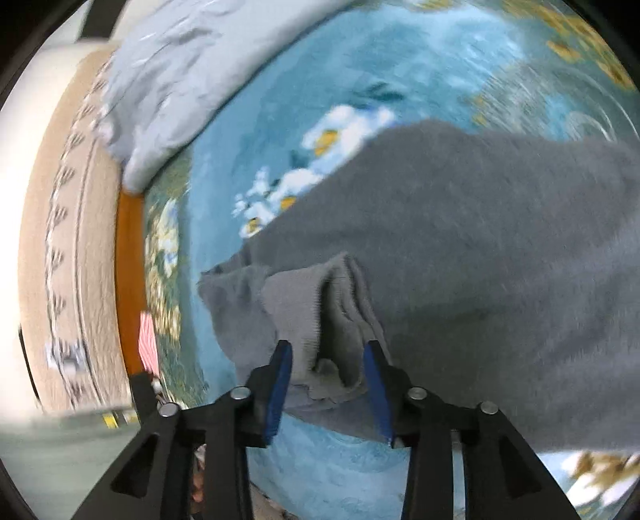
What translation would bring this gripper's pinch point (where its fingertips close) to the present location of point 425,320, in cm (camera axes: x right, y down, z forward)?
(7.0, -0.9, 2.4)

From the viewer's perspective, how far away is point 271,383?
0.281 feet

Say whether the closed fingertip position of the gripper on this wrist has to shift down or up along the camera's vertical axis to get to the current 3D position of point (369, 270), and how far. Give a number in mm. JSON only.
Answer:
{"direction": "up", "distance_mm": 44}

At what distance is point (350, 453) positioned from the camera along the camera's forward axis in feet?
0.653

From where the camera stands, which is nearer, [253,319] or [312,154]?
[312,154]

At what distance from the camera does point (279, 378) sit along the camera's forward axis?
0.092 metres

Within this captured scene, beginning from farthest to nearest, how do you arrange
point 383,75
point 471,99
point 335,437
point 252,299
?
point 252,299 → point 335,437 → point 383,75 → point 471,99

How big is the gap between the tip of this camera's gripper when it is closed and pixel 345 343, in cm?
5.8

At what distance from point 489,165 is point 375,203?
0.089 m

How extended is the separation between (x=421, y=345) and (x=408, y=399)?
93 millimetres

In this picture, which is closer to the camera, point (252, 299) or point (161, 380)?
point (252, 299)

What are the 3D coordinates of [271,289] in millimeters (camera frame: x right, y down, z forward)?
(-46, 9, 229)

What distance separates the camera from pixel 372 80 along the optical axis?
164 millimetres

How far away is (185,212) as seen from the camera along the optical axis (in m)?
0.453

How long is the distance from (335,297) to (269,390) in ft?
0.374

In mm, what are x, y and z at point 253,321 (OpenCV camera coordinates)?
(-74, 47, 263)

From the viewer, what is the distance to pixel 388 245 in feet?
0.556

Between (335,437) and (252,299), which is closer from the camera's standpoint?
(335,437)

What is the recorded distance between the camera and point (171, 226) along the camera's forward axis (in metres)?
0.521

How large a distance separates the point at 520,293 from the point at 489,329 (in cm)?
3.0

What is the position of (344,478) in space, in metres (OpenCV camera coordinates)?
(0.027, 0.217, 0.202)

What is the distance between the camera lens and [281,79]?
0.244m

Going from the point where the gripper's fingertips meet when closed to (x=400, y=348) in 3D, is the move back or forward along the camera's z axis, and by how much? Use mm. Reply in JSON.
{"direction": "forward", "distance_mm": 36}

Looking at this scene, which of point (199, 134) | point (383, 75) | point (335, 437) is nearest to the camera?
point (383, 75)

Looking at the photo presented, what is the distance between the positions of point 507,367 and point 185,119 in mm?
633

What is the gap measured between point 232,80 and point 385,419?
1.545 ft

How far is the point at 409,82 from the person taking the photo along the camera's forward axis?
143 millimetres
